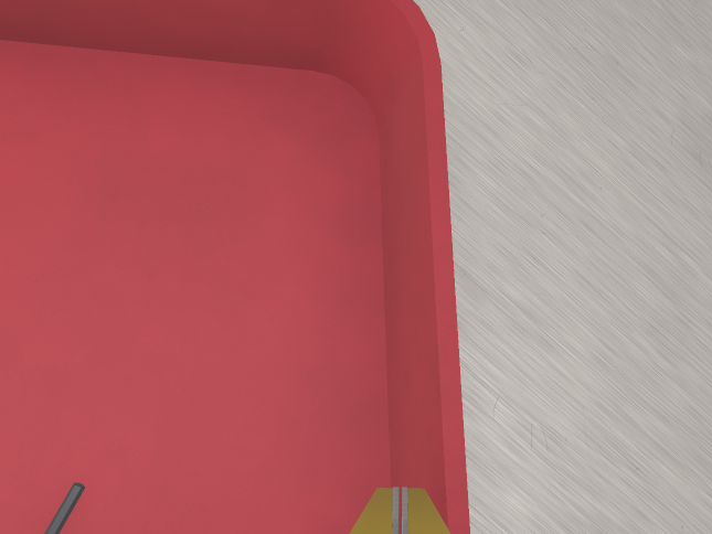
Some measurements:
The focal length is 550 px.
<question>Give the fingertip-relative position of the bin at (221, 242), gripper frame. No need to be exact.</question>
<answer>Left 66 mm, up 66 mm, forward 53 mm.</answer>
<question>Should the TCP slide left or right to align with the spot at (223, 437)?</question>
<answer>Left.</answer>
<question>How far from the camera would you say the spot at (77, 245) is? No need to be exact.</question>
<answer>About 188 mm.</answer>
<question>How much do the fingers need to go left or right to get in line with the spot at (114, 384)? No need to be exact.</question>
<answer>Left 95 mm.</answer>
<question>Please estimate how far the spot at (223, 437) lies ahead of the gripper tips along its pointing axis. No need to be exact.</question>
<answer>About 36 mm.</answer>
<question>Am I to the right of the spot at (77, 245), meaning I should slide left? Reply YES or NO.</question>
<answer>YES.</answer>
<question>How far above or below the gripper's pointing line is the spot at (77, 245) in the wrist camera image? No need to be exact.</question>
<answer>Up 65 mm.</answer>
